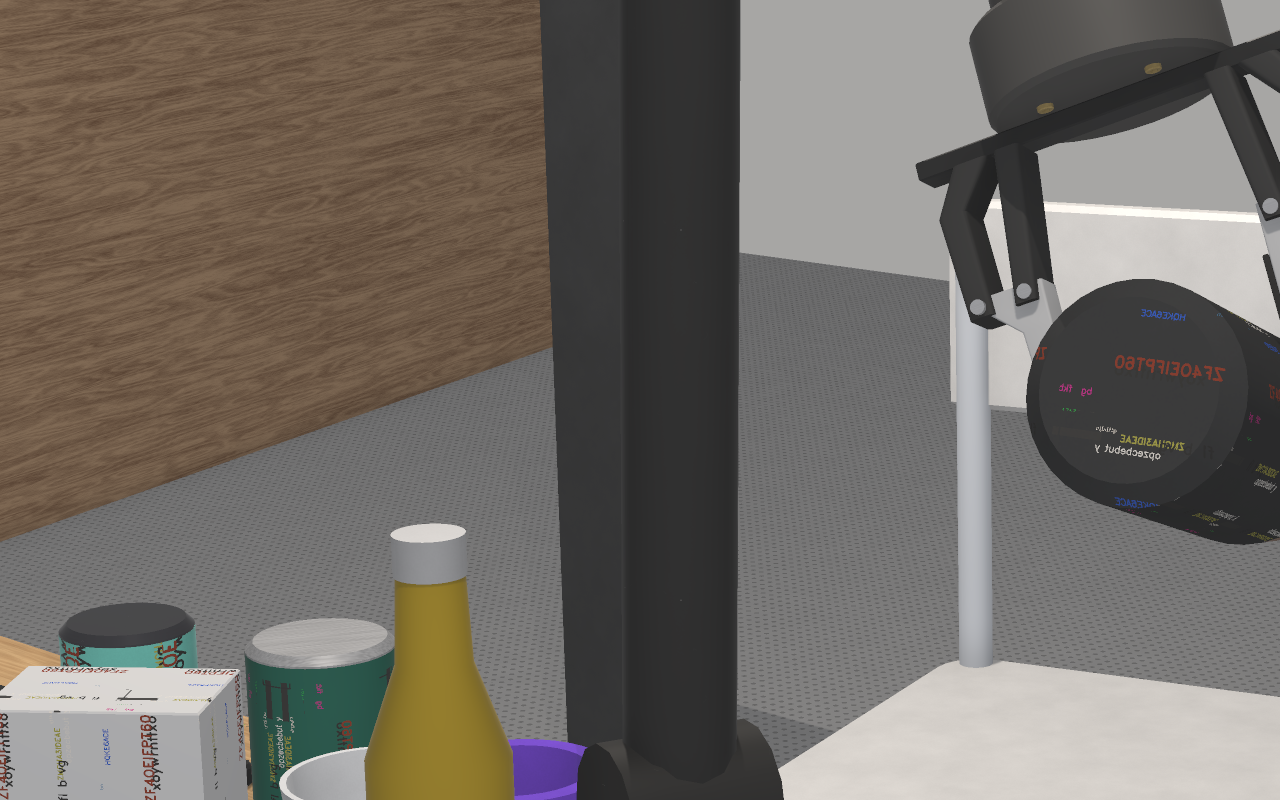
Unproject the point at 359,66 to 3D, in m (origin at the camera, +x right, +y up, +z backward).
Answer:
(-0.506, 0.601, -5.764)

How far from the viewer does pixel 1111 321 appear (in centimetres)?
86.5

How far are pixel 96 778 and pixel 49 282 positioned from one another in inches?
152.34

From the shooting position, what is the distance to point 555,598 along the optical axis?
15.102 feet

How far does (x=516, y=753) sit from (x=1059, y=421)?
0.760 meters

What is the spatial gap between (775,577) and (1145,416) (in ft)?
12.563

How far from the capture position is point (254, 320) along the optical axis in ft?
18.216

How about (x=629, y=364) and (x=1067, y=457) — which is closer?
(x=1067, y=457)

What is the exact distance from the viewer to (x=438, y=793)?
1.264 meters

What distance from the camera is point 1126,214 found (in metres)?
2.526

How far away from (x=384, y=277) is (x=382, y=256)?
0.040m

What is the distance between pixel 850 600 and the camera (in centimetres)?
454.5

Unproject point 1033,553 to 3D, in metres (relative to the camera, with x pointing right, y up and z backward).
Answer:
(0.586, -0.229, -4.762)

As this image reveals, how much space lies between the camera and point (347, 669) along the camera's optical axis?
1533 millimetres

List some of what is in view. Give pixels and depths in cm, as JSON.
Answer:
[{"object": "jar", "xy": [1162, 410], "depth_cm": 85.4}]

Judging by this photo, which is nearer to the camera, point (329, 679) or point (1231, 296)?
point (329, 679)

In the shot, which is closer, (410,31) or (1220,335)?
(1220,335)

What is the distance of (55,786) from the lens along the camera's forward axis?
1.292m
